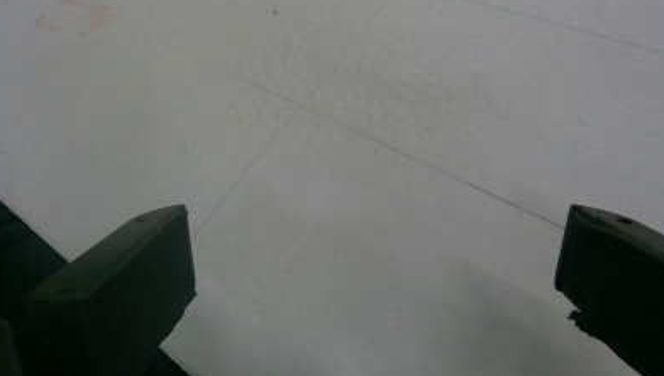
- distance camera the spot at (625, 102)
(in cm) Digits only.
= 14.9
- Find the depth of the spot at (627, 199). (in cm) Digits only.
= 13.2
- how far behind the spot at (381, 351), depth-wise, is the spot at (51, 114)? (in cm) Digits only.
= 7.2
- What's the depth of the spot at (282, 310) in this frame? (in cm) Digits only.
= 13.4
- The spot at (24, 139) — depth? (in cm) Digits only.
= 19.0
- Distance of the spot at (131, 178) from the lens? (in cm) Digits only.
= 17.0
